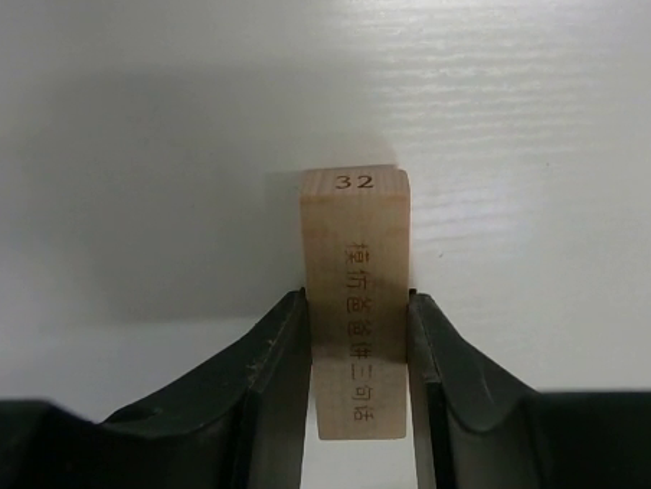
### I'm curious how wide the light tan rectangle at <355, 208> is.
2.3 cm.

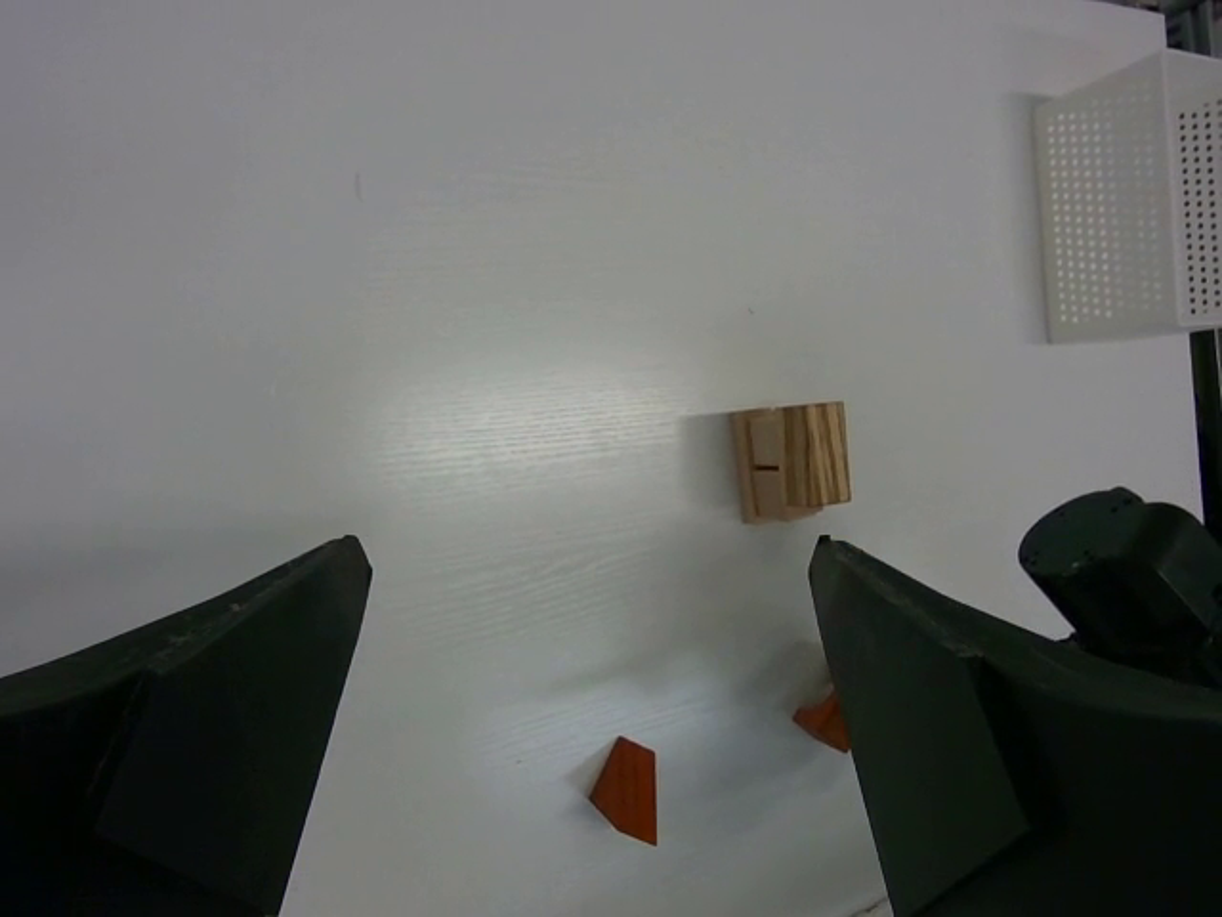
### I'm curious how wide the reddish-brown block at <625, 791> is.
3.8 cm.

